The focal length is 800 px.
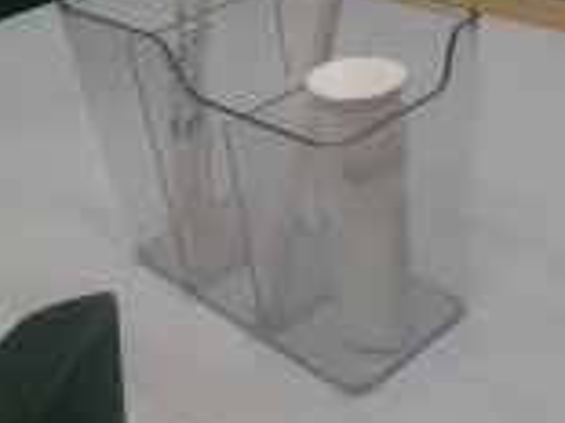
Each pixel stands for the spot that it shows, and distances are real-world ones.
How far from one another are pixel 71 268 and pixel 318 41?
13.8 centimetres

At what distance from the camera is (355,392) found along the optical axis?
9.46 inches

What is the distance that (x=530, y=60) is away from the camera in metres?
0.437

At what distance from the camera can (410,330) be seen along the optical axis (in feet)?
0.806

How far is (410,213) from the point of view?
22.1cm

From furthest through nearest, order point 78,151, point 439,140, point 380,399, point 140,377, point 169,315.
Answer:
point 78,151, point 169,315, point 140,377, point 380,399, point 439,140

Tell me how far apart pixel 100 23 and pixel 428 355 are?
0.145m

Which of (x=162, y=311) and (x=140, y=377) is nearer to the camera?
(x=140, y=377)

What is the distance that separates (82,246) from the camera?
33.2cm

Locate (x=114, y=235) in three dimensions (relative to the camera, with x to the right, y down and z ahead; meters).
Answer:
(-0.070, 0.011, 0.337)

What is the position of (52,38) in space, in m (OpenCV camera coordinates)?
(-0.156, -0.116, 0.557)

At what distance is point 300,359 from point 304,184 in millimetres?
72

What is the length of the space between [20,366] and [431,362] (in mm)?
187

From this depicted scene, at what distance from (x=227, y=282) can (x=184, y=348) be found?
0.028 m

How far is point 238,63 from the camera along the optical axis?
27.1cm

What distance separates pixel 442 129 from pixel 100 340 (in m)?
0.147

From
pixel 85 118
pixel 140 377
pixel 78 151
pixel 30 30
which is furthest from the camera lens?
pixel 30 30

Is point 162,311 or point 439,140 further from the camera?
point 162,311

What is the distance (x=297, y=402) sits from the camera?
24.0 cm

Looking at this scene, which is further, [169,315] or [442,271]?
[169,315]

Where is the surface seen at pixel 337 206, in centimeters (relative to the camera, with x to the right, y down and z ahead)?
(1.4, -0.1, 20.2)

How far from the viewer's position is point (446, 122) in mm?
216

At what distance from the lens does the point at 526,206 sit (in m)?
0.317
